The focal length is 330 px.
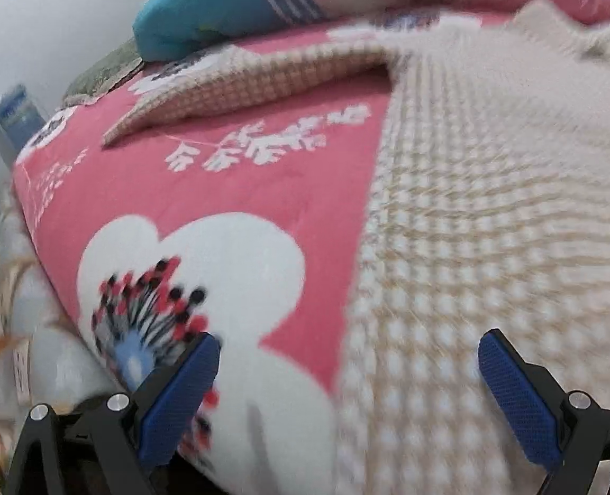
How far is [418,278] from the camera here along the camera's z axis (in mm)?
140

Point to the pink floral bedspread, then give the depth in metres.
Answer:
[220, 205], 0.210 metres

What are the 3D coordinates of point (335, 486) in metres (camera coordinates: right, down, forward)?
(0.009, 0.099, 0.108)

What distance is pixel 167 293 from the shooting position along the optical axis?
0.176 m

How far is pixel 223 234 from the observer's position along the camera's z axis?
19.0 cm

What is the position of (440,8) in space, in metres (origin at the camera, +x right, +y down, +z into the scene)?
(0.243, -0.467, 0.463)

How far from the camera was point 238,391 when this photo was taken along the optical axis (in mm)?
137

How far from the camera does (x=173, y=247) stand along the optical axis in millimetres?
196

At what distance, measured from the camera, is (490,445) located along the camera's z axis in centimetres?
8.7

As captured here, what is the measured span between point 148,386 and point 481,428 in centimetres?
11.1

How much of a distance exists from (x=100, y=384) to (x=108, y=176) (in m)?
0.218

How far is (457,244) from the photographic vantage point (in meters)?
0.143

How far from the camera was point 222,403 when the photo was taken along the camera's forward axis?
0.454 feet

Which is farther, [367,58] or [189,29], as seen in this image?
[189,29]

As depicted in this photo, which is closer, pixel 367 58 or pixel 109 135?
pixel 367 58

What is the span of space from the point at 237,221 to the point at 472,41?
0.388 meters

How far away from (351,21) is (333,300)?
22.32 inches

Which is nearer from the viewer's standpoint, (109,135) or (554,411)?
(554,411)
